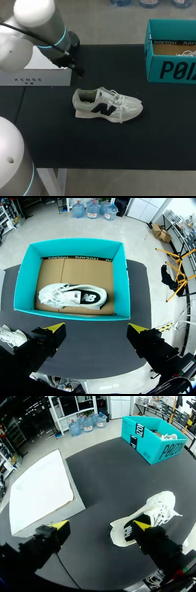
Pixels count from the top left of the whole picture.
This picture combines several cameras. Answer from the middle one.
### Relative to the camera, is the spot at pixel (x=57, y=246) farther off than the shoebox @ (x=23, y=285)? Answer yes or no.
yes

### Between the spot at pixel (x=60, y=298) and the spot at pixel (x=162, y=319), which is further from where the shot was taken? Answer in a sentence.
The spot at pixel (x=162, y=319) is farther.

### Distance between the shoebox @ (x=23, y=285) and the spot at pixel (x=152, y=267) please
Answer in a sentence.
It comes to 1.870 metres.

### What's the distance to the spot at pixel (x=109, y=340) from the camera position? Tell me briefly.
0.374 metres from the camera.

